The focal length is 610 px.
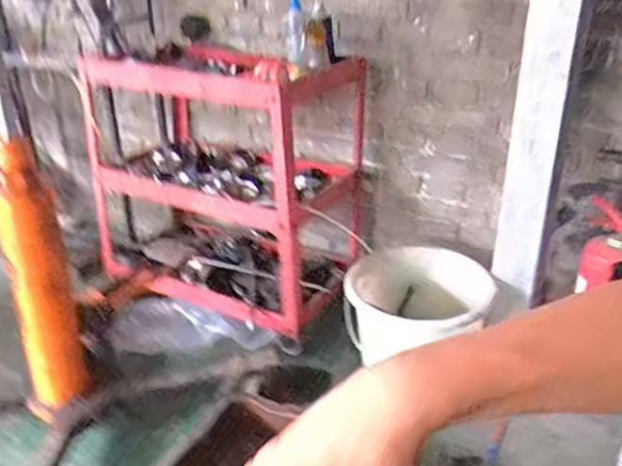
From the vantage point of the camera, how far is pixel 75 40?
2096 millimetres

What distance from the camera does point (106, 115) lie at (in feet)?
6.430

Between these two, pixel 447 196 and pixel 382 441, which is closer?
pixel 382 441

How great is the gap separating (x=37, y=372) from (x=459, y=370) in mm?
1349

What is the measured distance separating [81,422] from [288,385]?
1.619 ft

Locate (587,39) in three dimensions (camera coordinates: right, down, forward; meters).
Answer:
(0.704, -0.492, 1.552)

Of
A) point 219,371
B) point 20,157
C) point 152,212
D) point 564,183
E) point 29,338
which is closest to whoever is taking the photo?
point 20,157

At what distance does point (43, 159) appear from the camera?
2.732m

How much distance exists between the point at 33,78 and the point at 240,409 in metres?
1.275

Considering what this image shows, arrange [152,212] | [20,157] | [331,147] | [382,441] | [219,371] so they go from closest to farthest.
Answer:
1. [382,441]
2. [20,157]
3. [219,371]
4. [331,147]
5. [152,212]

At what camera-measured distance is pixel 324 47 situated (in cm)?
155.7

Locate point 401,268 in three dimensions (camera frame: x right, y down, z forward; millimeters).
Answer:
(248, 97, 1677)

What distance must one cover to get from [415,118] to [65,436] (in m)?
1.280

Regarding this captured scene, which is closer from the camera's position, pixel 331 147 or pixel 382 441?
pixel 382 441

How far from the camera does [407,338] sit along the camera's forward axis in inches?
56.45

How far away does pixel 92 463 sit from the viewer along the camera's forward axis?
1.395 meters

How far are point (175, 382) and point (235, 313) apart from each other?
14.38 inches

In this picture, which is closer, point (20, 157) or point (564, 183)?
point (20, 157)

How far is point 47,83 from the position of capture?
6.500 feet

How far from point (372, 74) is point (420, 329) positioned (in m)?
0.770

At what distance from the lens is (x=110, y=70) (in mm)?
1770

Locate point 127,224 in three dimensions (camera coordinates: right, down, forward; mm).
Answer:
(-680, -33, 2262)

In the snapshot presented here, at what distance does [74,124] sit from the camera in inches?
96.17
